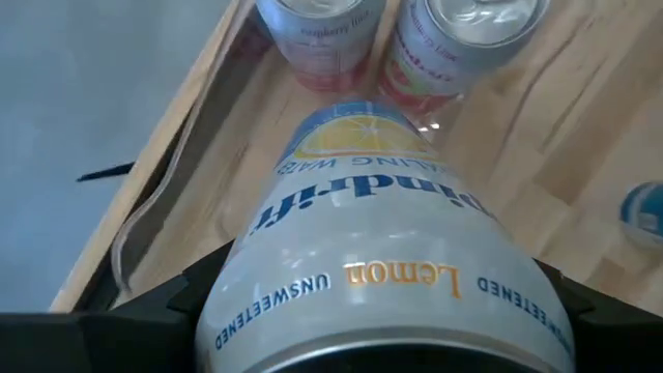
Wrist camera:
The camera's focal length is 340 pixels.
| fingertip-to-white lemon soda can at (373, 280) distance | 5.9 cm |
